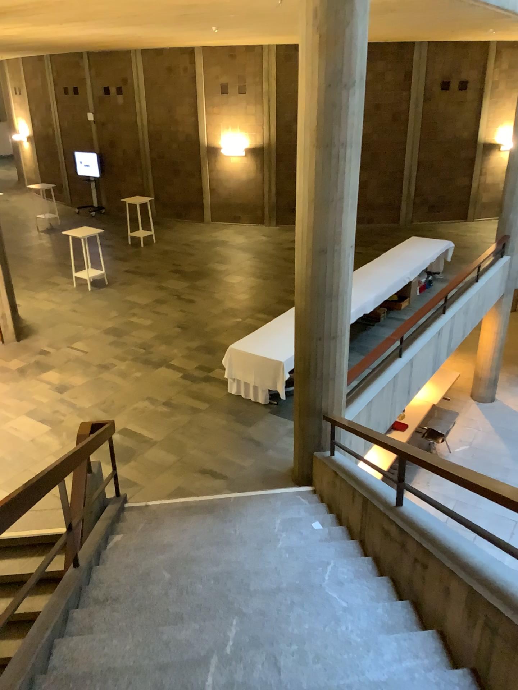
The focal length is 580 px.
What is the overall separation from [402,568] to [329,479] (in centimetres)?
156

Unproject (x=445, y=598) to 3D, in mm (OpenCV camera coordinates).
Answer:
(887, 1237, 2723)

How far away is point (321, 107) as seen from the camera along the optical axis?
14.8ft

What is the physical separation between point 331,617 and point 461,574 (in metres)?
0.84

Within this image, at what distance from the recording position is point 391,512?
3.51 metres

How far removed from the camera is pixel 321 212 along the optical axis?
15.7ft

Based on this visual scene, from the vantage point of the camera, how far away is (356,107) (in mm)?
4613

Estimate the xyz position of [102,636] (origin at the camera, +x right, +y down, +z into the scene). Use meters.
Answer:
(-0.80, 1.54, 2.96)

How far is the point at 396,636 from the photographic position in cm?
284

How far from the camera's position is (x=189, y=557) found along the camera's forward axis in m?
4.06

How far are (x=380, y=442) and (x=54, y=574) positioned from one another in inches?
83.4

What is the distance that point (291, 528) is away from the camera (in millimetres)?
4586

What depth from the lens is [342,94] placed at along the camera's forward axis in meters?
4.50

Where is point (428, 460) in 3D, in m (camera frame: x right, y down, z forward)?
(0.86, 0.62, 2.88)

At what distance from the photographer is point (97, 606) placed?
3324 mm

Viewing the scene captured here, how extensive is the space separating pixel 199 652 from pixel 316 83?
3.96m

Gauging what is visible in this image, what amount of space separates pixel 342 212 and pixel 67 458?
9.41 ft
